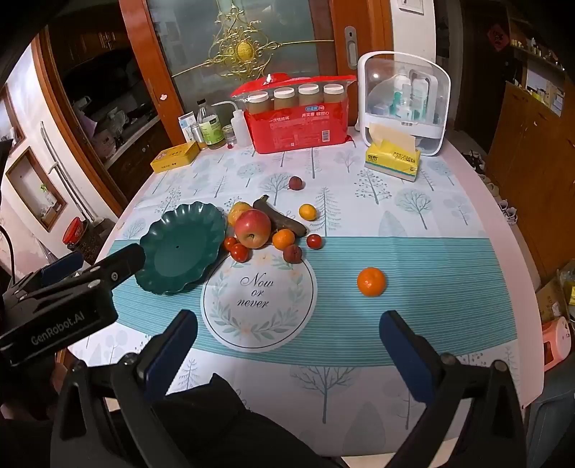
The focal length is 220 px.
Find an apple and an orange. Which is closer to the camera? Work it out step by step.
Apple: pixel (252, 228), depth ≈ 37.4 cm
Orange: pixel (372, 283), depth ≈ 30.4 cm
Depths: 30.4 < 37.4
Answer: orange
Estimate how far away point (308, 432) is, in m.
0.218
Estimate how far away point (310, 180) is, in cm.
51.4
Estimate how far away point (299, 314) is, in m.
0.328
